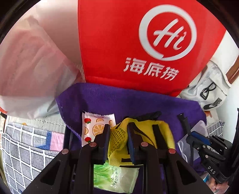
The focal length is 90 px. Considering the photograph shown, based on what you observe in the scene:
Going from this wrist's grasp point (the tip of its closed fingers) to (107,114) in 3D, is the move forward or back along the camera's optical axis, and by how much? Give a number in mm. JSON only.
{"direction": "forward", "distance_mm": 43}

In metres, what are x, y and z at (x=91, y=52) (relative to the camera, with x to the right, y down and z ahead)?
(-0.037, -0.071, 0.108)

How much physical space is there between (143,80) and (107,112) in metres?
0.09

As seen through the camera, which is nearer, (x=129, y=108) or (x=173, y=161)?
(x=173, y=161)

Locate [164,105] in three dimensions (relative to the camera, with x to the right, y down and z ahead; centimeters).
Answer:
(10.9, 0.4, 19.4)

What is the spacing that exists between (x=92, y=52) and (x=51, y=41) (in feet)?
0.26

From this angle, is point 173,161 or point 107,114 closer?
point 173,161

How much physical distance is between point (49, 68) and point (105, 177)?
0.18 m

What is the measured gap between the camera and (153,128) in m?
0.14

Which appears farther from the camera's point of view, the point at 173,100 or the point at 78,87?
the point at 173,100

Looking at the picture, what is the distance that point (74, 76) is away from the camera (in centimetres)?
15.8

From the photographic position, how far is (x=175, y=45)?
8.7cm

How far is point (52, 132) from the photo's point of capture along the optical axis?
0.454 ft

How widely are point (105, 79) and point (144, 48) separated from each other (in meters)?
0.09

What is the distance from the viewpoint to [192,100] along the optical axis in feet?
0.65

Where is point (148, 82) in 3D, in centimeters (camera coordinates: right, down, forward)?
(5.4, -3.9, 15.7)

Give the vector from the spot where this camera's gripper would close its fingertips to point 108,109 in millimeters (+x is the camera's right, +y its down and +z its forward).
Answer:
(-19, -24, 44)

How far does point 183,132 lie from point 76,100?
0.25 meters

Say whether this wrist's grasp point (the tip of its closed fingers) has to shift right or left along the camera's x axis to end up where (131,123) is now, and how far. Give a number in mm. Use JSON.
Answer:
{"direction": "right", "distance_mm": 18}

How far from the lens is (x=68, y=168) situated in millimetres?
50

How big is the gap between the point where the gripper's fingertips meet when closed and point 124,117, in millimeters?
47

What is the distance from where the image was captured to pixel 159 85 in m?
0.16

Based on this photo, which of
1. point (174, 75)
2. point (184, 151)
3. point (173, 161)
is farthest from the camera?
point (184, 151)

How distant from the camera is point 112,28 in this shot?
0.08 m

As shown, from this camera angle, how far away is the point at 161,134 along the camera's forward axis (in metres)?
0.13

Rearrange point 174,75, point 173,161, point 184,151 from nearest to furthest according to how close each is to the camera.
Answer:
point 173,161 → point 174,75 → point 184,151

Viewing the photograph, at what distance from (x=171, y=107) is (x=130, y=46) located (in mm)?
173
